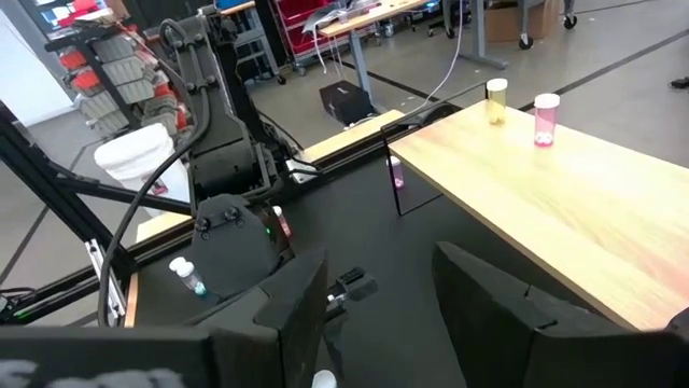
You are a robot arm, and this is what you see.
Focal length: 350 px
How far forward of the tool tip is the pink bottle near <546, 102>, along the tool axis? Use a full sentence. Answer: Depth-wise, along the approach, the pink bottle near <546, 102> lies in front of the fingers by 33.3 centimeters.
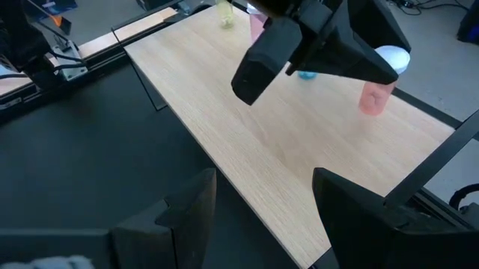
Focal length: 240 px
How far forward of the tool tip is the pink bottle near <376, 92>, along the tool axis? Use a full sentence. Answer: Depth-wise, along the approach, the pink bottle near <376, 92> lies in front of the fingers by 12.6 centimeters.
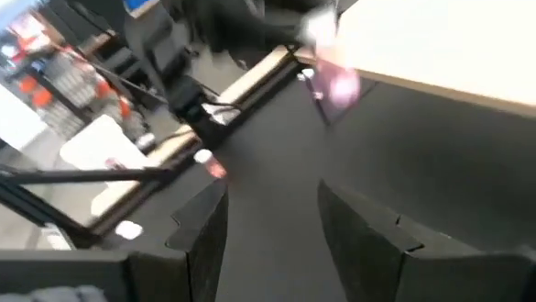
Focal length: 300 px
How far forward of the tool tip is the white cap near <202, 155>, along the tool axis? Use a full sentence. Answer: Depth-wise, along the approach, the white cap near <202, 155> lies in front of the fingers by 40.4 centimeters.
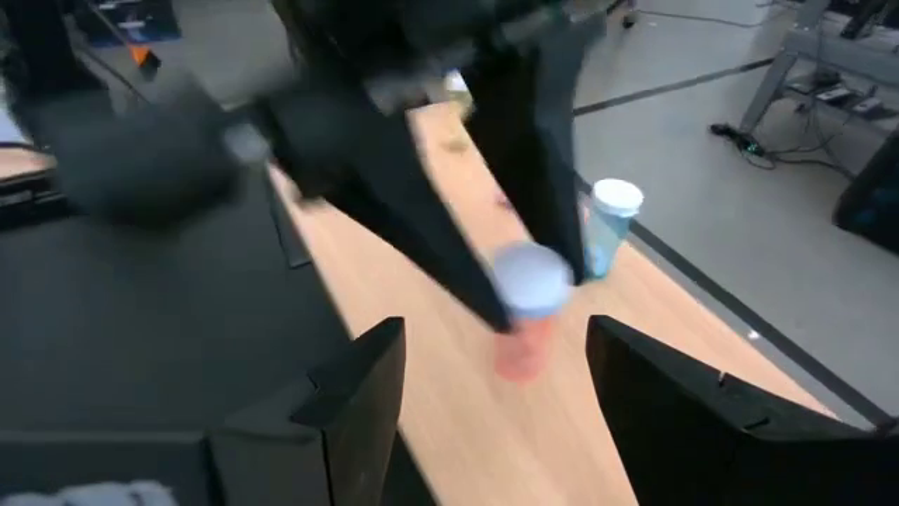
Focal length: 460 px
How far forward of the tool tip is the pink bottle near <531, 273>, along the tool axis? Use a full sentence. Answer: Depth-wise, along the approach, the pink bottle near <531, 273> lies in front of the fingers by 4.1 centimeters.
